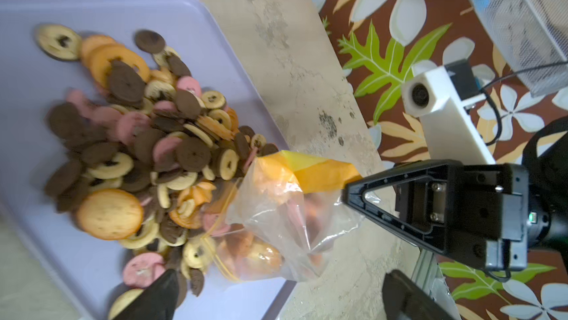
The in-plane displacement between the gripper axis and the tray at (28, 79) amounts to 211 mm left and 58 mm up.
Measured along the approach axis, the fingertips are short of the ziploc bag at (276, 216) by 65 mm.
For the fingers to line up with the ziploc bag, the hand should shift 5 mm left.
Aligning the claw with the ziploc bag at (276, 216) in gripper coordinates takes 5 mm left and 22 mm down.
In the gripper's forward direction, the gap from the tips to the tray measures 130 mm.
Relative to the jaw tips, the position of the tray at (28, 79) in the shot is higher.
